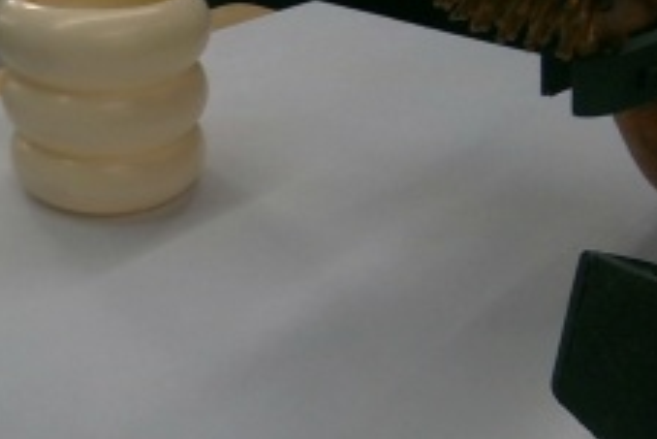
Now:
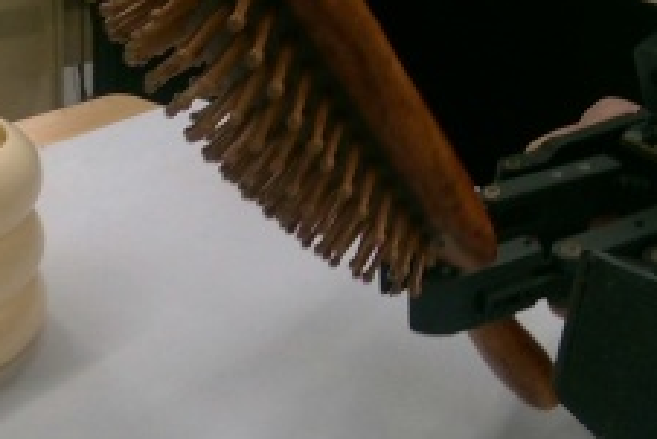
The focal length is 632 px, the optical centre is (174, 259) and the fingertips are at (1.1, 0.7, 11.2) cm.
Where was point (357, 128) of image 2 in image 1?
out of view
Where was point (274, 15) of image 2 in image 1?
out of view
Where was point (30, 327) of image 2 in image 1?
[191, 171]
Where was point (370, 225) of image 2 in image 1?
out of view
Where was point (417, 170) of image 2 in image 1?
out of view
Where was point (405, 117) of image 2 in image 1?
out of view
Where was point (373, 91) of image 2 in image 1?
out of view
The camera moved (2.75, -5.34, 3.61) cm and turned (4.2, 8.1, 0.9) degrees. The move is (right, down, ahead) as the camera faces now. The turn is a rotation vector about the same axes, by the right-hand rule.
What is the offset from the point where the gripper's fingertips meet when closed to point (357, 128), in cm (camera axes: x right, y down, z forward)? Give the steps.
Same point in image 1: out of view, so can't triangulate
Depth ≈ 13.5 cm
Right of the camera = (x − centre x) × depth / focal length = (357 − 174) × 13.5 / 632 = 3.9 cm
Down from the camera = (y − centre y) × depth / focal length = (128 − 259) × 13.5 / 632 = -2.8 cm
Offset = (right, down, depth) − fingertips = (3.9, -2.8, 13.5) − (1.1, 0.7, 11.2) = (2.8, -3.5, 2.3) cm
If I closed now, would that point be between the fingertips? no
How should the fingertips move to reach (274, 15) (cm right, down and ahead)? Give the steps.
Same point in image 1: out of view, so can't triangulate
Depth ≈ 12.2 cm
Right of the camera = (x − centre x) × depth / focal length = (274 − 174) × 12.2 / 632 = 1.9 cm
Down from the camera = (y − centre y) × depth / focal length = (15 − 259) × 12.2 / 632 = -4.7 cm
Offset = (right, down, depth) − fingertips = (1.9, -4.7, 12.2) − (1.1, 0.7, 11.2) = (0.8, -5.4, 1.0) cm
If I closed now, would that point be between the fingertips? no
